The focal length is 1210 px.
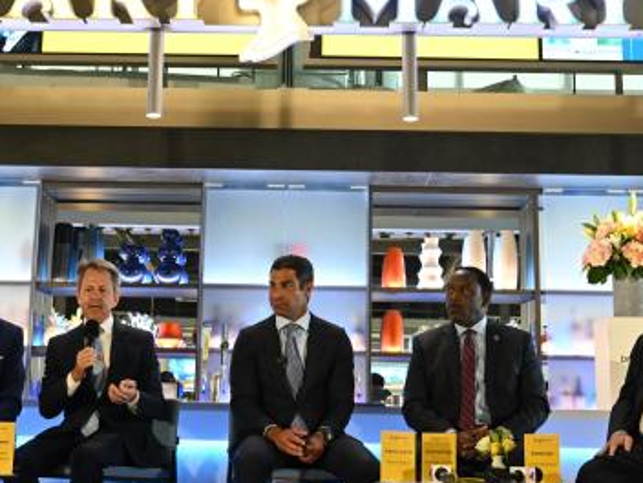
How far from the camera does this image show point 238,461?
4447mm

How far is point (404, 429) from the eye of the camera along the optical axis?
197 inches

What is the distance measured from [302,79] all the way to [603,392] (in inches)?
160

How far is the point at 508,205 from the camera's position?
23.8 feet

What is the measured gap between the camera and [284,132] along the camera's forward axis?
656 cm

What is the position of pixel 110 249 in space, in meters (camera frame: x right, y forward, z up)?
(-1.25, 7.13, -0.05)

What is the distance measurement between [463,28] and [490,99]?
2432 millimetres

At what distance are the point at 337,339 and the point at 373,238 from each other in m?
2.49

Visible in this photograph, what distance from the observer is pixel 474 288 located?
4744mm

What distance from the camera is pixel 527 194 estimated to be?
7.02 meters

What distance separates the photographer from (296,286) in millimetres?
4770

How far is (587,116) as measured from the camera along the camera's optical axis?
6.47 metres

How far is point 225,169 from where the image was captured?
6557 millimetres

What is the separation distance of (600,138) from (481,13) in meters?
2.74

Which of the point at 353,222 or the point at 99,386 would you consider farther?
the point at 353,222

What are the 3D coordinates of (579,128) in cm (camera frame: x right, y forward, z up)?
(138, 648, 60)

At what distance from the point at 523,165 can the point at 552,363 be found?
1.16 meters

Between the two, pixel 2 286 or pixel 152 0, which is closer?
pixel 152 0

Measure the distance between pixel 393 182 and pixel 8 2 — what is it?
10.3 ft

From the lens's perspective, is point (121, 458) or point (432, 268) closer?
point (121, 458)

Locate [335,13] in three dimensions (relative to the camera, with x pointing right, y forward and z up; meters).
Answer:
(0.05, 4.10, 0.78)
